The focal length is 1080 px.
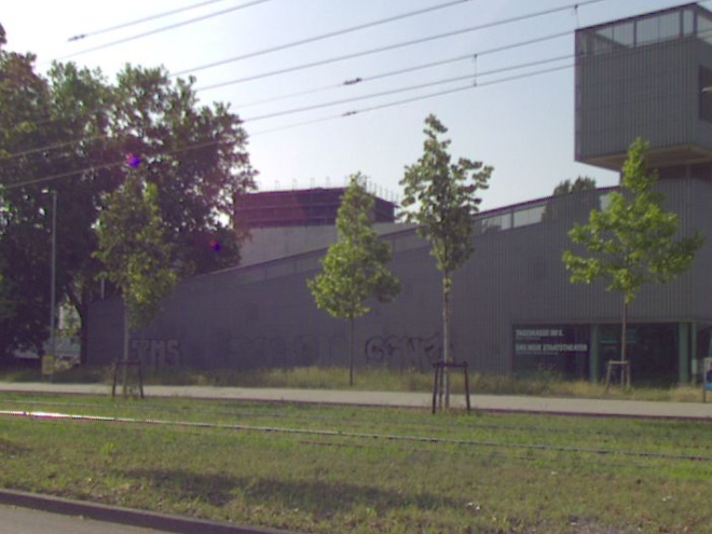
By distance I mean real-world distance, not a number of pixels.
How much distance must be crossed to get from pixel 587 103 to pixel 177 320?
83.8ft

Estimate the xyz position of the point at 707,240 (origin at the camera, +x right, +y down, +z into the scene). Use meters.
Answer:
(10.74, -0.77, 33.79)

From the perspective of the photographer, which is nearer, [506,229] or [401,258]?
[506,229]

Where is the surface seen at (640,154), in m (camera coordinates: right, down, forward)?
(9.02, -3.45, 35.08)

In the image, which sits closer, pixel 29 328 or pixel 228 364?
pixel 228 364

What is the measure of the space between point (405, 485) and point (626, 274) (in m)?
26.1

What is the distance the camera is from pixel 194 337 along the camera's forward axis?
55.9 m

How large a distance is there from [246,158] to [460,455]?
6581 centimetres

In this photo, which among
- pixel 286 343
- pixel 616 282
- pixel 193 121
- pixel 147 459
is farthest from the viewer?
pixel 193 121

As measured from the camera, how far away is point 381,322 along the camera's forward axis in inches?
1864

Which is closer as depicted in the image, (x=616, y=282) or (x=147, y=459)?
(x=147, y=459)

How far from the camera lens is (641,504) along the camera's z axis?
8541 mm

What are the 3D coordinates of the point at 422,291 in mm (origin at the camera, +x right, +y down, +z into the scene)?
(2779, 1063, 45985)

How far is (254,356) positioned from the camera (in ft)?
173

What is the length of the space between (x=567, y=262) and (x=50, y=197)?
3144cm

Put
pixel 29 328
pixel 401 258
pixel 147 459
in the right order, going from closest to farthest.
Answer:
pixel 147 459 < pixel 401 258 < pixel 29 328

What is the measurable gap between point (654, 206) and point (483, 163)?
1524cm

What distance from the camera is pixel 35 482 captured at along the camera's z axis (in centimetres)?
990

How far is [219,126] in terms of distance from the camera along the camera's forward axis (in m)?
73.2

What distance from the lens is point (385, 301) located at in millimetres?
41105

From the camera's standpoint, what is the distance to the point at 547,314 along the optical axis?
41.8m

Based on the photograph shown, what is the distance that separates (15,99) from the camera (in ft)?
45.9

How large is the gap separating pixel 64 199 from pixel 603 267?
37.4 m
